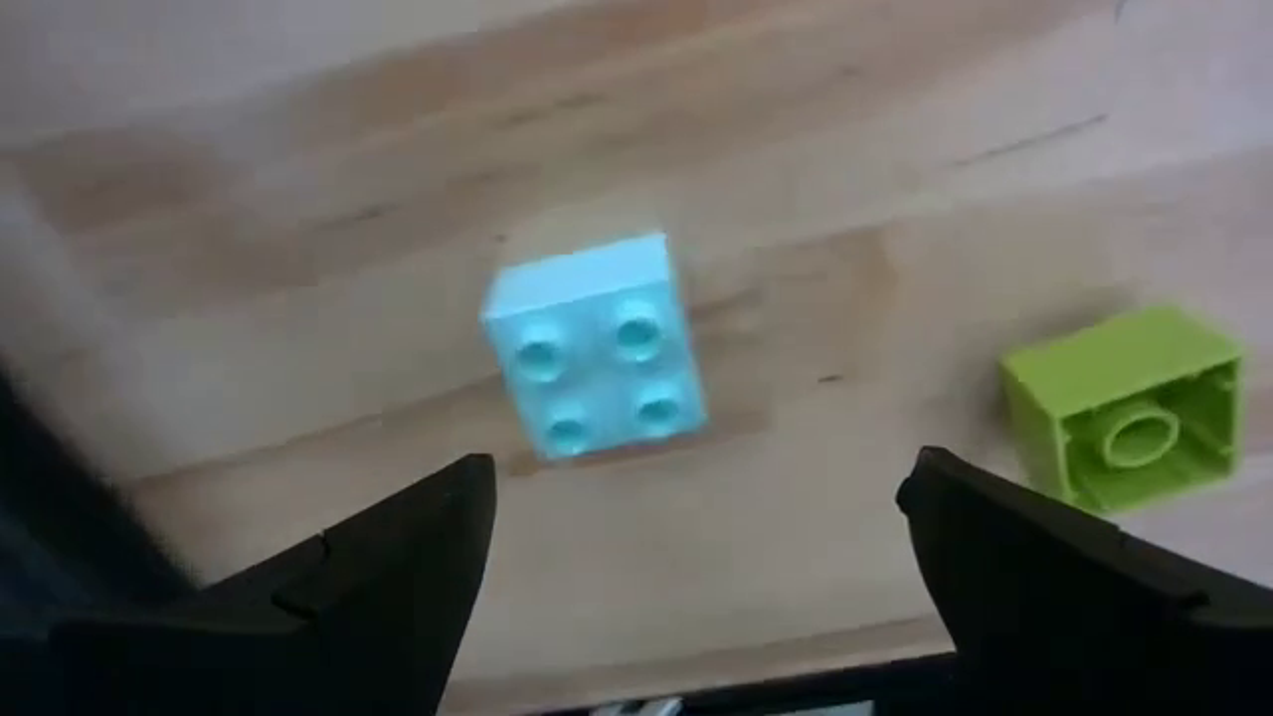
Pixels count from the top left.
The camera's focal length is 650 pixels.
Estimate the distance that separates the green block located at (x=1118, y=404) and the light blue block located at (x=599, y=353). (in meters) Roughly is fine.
0.10 m.

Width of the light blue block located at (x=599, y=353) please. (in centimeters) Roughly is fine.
3 cm.

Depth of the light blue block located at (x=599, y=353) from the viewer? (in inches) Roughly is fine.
4 in.

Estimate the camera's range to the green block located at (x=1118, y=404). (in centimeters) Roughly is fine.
12 cm.

